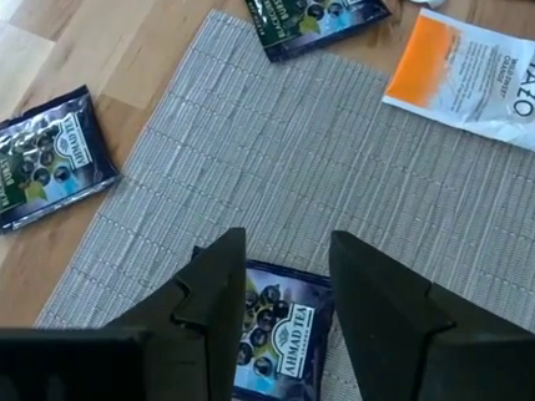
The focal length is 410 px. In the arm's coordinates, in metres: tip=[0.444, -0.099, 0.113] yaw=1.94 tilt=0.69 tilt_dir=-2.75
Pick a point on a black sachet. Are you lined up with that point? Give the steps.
Black sachet: at (279, 329)
Where the gripper would land if it went straight down: (283, 283)
Offset right in the picture ≈ -0.002 m
Offset up in the picture ≈ -0.022 m
Picture right, in the arm's axes = (cos(yaw), sin(yaw)) = (cos(1.94), sin(1.94)) = (-0.361, 0.933)
Picture up, in the arm's axes = (-sin(yaw), cos(yaw)) = (-0.933, -0.361)
Move = offset right × picture right + offset up × picture up = -0.002 × (-0.361, 0.933) + (-0.022) × (-0.933, -0.361) = (0.021, 0.006) m
Target = tip + move = (0.444, -0.099) + (0.021, 0.006) = (0.465, -0.093) m
Length of the move = √(0.021² + 0.006²) = 0.022 m
Lined up (within 0.02 m)? 0.022 ≥ 0.02, so no
